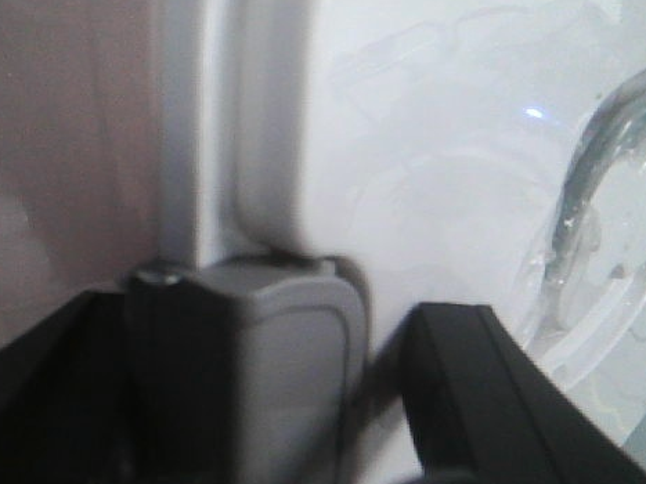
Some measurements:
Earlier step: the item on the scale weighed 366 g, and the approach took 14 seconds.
Question: Estimate how far from the lens the point at (513, 165) is.
Answer: Approximately 0.136 m.

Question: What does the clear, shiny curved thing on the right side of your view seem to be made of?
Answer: It seems to be made of clear plastic.

Question: Give the depth of the spot at (275, 353) relative to the camera.
Answer: Approximately 0.090 m.

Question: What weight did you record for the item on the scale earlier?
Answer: The item weighed 366 g.

Question: What distance separates the point at (195, 281) from the camera?
Answer: Approximately 0.086 m.

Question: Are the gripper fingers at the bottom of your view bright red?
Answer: No, they're black and dark grey.

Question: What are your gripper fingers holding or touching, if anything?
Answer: They seem to be up against a smooth white object with a rounded edge, though it's not clear whether they're gripping it.

